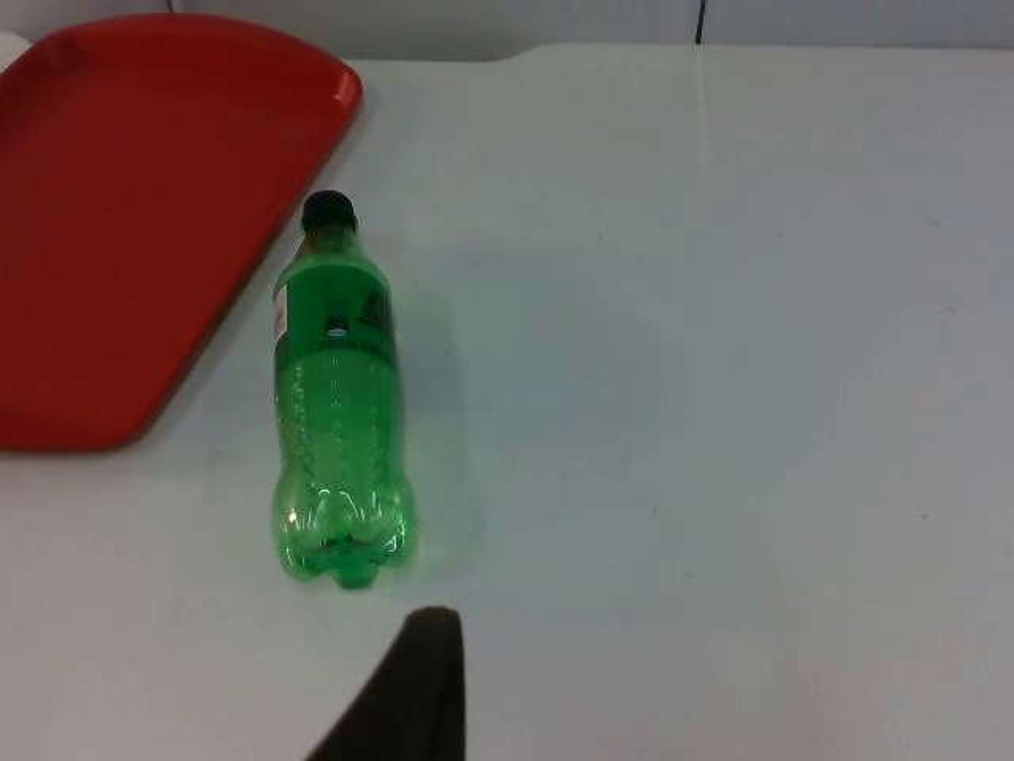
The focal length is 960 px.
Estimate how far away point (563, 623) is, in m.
0.423
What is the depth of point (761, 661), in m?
0.410
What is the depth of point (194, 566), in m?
0.446
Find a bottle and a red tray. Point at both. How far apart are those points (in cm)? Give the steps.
Bottle: at (343, 516), depth: about 41.8 cm
Red tray: at (163, 138), depth: about 65.6 cm
Offset across the image: about 27.9 cm
Depth offset = 65.6 - 41.8 = 23.8 cm
Total distance = sqrt(offset across the image^2 + depth offset^2) = sqrt(27.9^2 + 23.8^2) = 36.7 cm
